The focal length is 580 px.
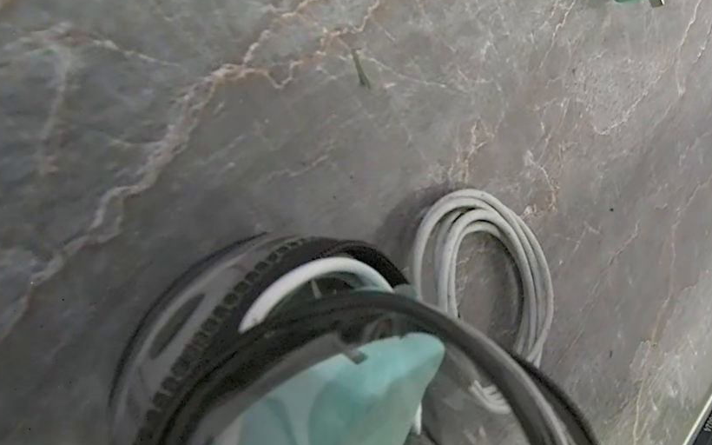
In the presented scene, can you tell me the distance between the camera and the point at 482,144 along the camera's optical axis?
0.21 metres

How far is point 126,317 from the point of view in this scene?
14.1 centimetres

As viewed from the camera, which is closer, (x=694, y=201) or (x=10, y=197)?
(x=10, y=197)

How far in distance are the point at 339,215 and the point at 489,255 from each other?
65 mm

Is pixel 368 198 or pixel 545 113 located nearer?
pixel 368 198

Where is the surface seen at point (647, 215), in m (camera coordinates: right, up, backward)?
(0.156, 0.006, -0.292)

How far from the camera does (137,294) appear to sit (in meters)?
0.14

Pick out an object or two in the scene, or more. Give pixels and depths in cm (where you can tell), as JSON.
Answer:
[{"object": "black-rimmed case", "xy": [148, 430], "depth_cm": 12.9}, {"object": "teal adapter", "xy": [328, 430]}]

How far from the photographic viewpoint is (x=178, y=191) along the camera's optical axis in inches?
5.77

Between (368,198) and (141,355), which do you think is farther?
(368,198)

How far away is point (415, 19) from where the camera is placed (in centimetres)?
18.8

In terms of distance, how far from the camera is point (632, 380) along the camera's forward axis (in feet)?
0.94

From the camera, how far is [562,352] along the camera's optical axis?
243 millimetres

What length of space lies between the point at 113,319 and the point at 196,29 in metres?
0.06

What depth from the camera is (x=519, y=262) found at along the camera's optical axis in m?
0.21

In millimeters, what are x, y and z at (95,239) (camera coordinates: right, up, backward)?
(-48, -4, -137)

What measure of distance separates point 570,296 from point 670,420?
15.3 centimetres

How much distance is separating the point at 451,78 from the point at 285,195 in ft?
0.23
